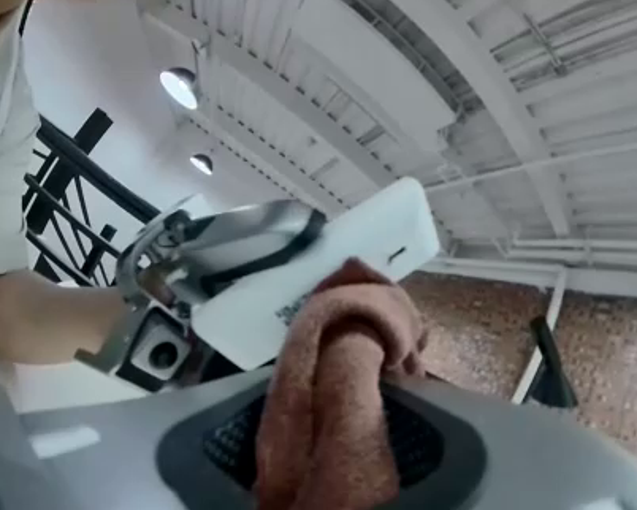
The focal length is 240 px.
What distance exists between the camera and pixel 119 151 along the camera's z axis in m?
3.53

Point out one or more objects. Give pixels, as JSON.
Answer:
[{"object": "cloth", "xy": [325, 445]}]

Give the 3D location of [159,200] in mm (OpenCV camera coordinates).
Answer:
(-3473, -1180, 4608)

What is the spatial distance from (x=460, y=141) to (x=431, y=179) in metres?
0.81

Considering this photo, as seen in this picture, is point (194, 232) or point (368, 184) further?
point (368, 184)

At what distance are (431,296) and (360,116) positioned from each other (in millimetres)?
2744

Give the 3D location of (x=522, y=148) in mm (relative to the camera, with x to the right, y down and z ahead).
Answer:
(1524, -805, 1359)

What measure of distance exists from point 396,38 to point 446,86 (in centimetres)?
54.5

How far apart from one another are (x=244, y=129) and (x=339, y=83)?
2790 mm

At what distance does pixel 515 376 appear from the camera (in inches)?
71.58

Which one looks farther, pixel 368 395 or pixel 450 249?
pixel 450 249

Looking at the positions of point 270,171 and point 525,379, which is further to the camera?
point 270,171

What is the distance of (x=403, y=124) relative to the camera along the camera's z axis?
6.259 ft

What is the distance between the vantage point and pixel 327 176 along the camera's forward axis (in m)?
4.35

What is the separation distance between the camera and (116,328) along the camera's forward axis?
0.12m

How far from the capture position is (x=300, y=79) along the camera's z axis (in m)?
2.45

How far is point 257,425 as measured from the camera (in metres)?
0.08

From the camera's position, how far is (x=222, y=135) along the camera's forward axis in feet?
15.85
